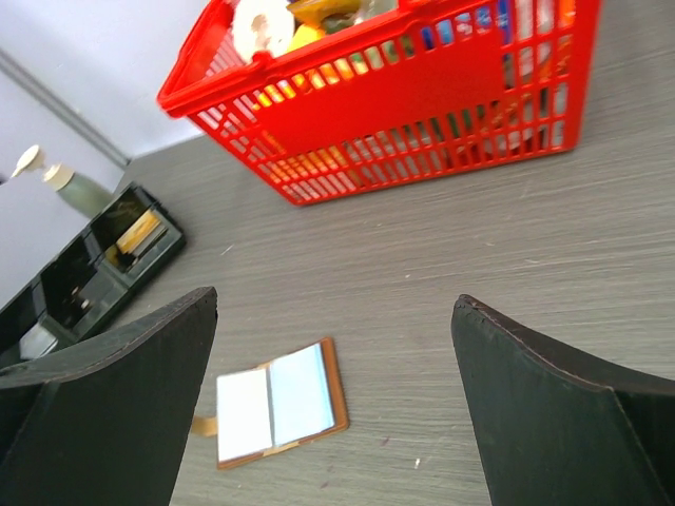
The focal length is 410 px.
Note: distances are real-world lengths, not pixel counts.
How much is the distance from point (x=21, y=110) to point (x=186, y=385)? 101.9 cm
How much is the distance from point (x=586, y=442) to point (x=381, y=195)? 49.8 cm
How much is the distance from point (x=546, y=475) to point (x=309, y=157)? 46.1 cm
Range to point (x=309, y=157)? 50.6 cm
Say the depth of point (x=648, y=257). 36.6 cm
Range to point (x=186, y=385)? 12.3 cm
